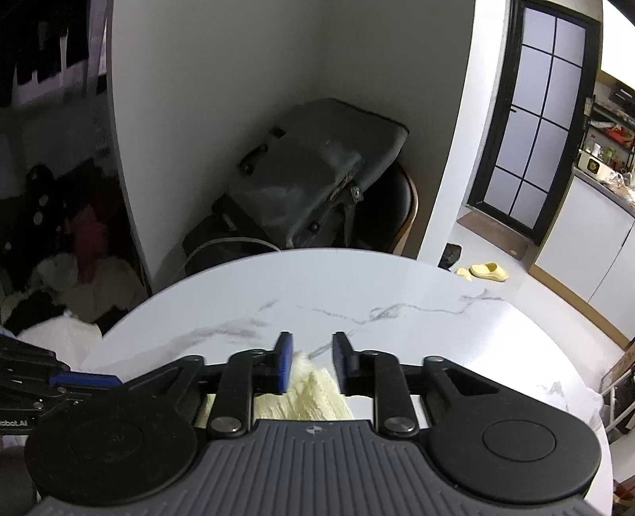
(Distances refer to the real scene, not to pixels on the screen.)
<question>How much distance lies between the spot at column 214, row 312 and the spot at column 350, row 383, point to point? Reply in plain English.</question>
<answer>The distance from the spot at column 214, row 312 to the spot at column 350, row 383 is 22.4 centimeters.</answer>
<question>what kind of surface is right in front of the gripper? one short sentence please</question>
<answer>it's a white, marble-look table with a rounded edge.</answer>
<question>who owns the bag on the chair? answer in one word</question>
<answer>unknown</answer>
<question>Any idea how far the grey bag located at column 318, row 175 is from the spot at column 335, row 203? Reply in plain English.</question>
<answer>The 3D distance between the grey bag located at column 318, row 175 and the spot at column 335, row 203 comes to 7.8 centimeters.</answer>
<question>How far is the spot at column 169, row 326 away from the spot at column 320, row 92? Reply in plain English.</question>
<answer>The vector from the spot at column 169, row 326 to the spot at column 320, row 92 has a length of 83.9 centimeters.</answer>
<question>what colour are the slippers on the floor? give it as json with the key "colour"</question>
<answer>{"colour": "yellow"}</answer>
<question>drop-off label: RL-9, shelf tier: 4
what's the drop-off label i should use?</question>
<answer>it's RL-9</answer>
